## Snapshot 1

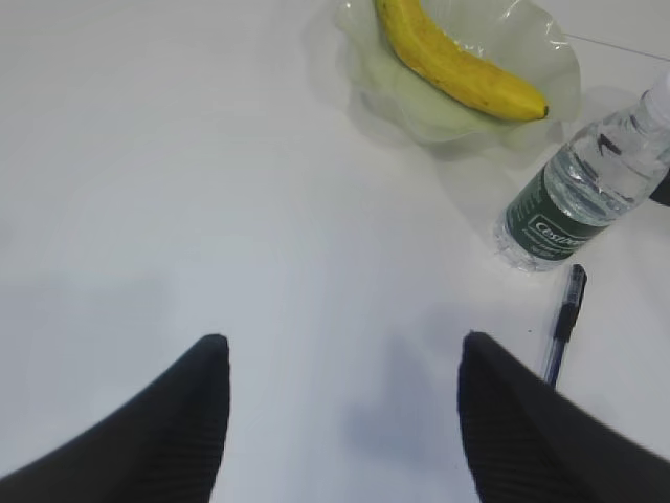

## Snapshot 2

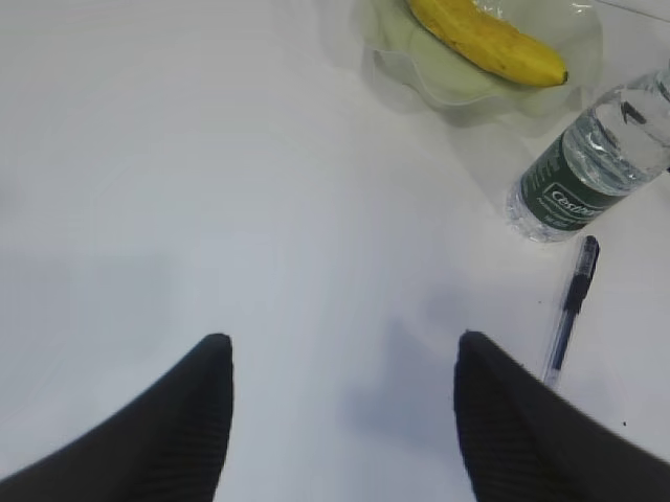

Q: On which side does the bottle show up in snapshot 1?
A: right
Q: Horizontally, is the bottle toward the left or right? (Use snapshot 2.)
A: right
